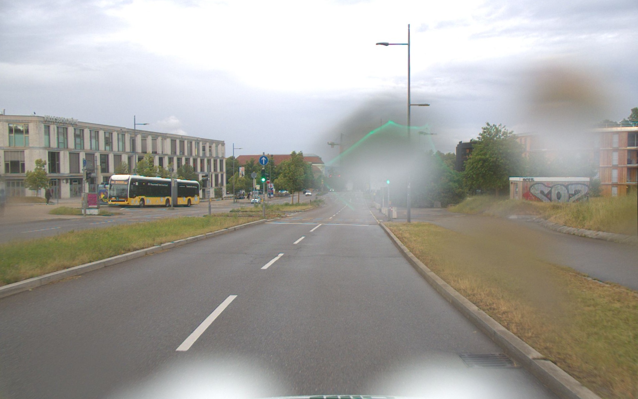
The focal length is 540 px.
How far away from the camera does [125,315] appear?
678cm

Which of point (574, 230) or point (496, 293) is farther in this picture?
point (574, 230)

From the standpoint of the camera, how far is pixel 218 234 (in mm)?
19604

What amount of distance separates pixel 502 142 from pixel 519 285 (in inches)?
1587

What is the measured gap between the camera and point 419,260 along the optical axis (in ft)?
38.6

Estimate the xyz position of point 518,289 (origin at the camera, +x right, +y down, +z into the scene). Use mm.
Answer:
(2949, 1354, 8145)

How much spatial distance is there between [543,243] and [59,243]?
12961 mm

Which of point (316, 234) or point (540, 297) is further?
point (316, 234)

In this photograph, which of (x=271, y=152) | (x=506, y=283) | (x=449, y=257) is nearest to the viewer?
(x=506, y=283)

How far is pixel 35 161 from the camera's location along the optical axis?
7404cm

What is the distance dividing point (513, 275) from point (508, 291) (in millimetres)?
1371

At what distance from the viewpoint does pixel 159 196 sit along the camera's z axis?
206 ft

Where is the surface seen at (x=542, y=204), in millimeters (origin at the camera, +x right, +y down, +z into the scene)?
(14536, 553, 35790)

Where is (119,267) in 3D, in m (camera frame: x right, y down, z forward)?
(-4.13, 1.37, 10.84)

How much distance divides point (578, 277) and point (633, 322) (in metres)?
3.16

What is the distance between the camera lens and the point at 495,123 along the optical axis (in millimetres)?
48424

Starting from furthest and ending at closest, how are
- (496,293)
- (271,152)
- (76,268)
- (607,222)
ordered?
(271,152) > (607,222) > (76,268) > (496,293)

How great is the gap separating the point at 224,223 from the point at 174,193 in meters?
46.3

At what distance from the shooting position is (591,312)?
6.53m

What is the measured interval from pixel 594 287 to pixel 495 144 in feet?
137

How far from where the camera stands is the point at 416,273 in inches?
421

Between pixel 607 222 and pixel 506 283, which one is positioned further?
pixel 607 222

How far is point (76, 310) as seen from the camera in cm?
690
